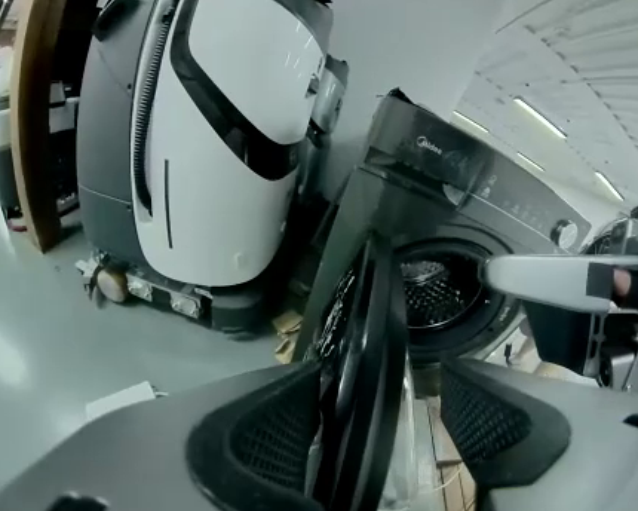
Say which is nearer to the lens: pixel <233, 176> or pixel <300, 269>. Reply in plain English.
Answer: pixel <233, 176>
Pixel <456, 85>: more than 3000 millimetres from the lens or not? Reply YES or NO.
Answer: NO
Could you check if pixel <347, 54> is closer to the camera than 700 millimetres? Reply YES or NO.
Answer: NO
